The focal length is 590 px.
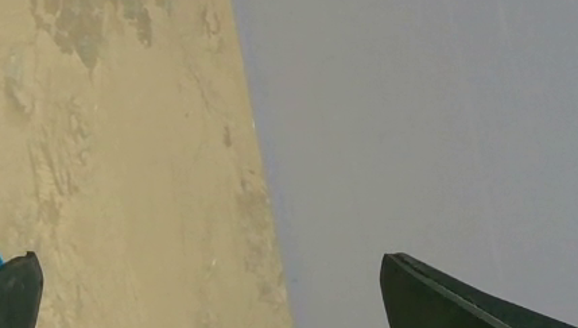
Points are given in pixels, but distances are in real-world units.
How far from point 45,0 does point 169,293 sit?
267mm

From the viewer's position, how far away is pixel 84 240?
1.394ft

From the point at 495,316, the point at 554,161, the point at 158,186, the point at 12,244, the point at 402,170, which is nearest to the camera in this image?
the point at 495,316

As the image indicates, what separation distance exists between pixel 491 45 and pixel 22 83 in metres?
0.445

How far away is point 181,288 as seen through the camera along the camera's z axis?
531 mm

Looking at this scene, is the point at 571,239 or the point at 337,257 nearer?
the point at 571,239

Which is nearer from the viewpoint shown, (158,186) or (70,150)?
(70,150)

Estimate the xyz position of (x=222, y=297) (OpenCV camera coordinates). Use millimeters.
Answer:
(-68, 133, 594)

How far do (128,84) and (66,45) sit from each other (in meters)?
0.076

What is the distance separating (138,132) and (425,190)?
0.319 meters

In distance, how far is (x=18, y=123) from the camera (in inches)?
14.94

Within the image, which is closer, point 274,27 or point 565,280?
point 565,280

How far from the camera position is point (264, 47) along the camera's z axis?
688 mm

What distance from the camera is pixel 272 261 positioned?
27.57 inches

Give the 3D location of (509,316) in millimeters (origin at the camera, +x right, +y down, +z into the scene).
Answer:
(35, 24, 100)

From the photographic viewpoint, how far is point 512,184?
61.8cm

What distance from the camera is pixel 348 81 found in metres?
0.660

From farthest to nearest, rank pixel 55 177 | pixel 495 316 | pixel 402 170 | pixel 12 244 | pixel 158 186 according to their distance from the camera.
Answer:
pixel 402 170 > pixel 158 186 > pixel 55 177 > pixel 12 244 > pixel 495 316

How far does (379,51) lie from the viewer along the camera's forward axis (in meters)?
0.641

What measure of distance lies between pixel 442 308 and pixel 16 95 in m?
0.350

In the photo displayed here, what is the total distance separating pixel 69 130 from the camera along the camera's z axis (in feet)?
1.385

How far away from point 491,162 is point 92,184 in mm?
398

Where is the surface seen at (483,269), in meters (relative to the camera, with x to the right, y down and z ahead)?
(0.199, 0.108, 0.645)
